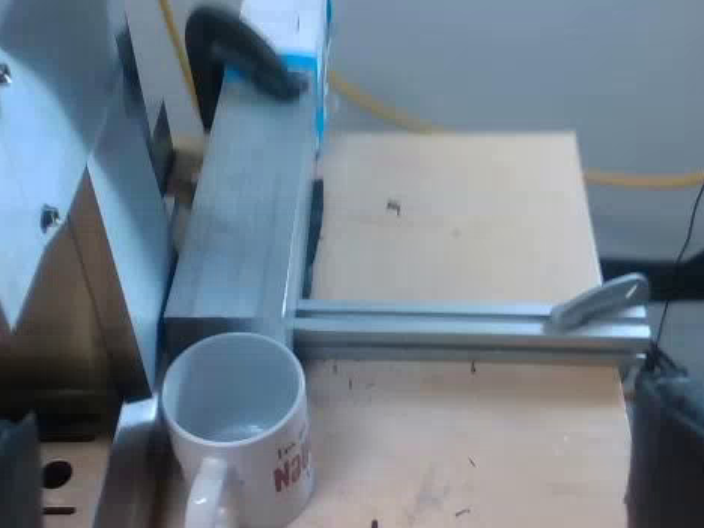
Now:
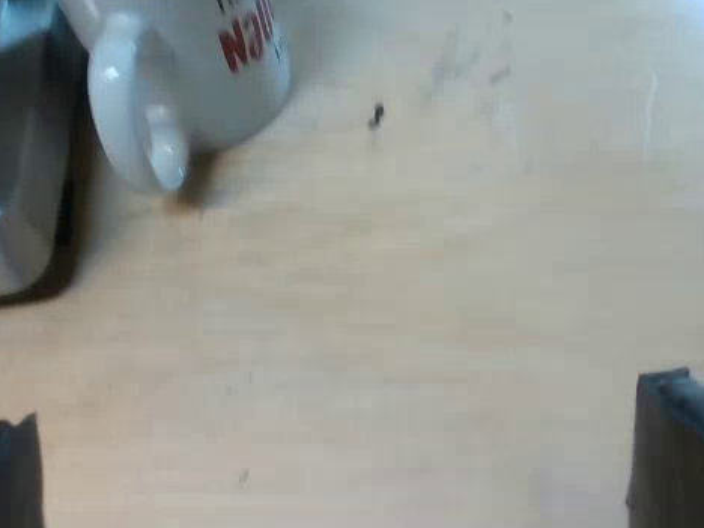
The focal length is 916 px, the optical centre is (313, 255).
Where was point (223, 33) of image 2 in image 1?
[277, 470]
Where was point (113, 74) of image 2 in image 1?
[203, 502]
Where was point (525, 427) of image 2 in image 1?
out of view
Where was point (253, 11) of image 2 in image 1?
[299, 453]
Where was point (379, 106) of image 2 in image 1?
[375, 520]
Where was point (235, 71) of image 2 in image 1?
[279, 491]
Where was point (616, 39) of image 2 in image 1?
[546, 497]
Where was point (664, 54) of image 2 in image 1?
[578, 517]
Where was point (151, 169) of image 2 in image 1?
out of view
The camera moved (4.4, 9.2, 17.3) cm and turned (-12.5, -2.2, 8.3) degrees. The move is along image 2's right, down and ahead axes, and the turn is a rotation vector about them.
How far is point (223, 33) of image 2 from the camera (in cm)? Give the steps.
Same point in image 1: (277, 470)
Lens distortion: small
Corrected for the turn = (277, 470) rotated by (12.5, 2.2, -8.3) degrees = (329, 267)
Disparity in y = 267 - 33 = 234 px
Pixels from centre = 267 - 255 = 12 px
Depth = (focal length * move down - pixels from centre * move ahead) / disparity = (916 * 9.2 - 12 * 17.3) / 234 = (8427.2 - 207.6) / 234 = 8219.6 / 234 = 35.1 cm
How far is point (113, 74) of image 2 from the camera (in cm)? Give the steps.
Same point in image 1: (203, 502)
Lens distortion: small
Corrected for the turn = (203, 502) rotated by (12.5, 2.2, -8.3) degrees = (263, 307)
Disparity in y = 307 - 74 = 233 px
Pixels from centre = 307 - 255 = 52 px
Depth = (focal length * move down - pixels from centre * move ahead) / disparity = (916 * 9.2 - 52 * 17.3) / 233 = (8427.2 - 899.6) / 233 = 7527.6 / 233 = 32.3 cm
